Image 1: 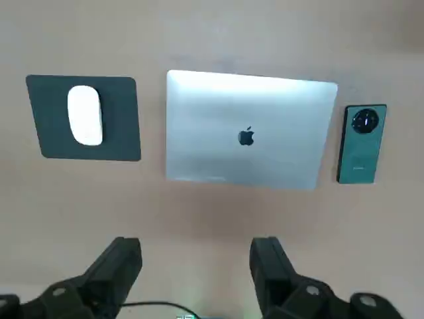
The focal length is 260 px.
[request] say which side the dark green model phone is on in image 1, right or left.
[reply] right
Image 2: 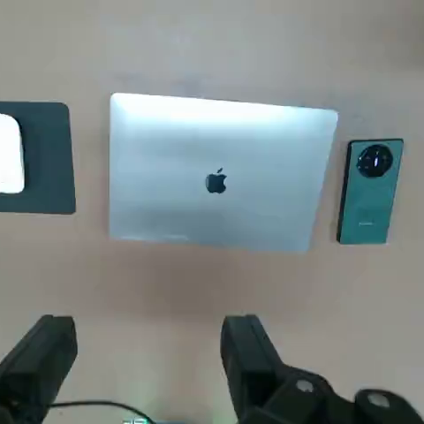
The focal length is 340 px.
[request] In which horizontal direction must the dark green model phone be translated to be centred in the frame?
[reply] left
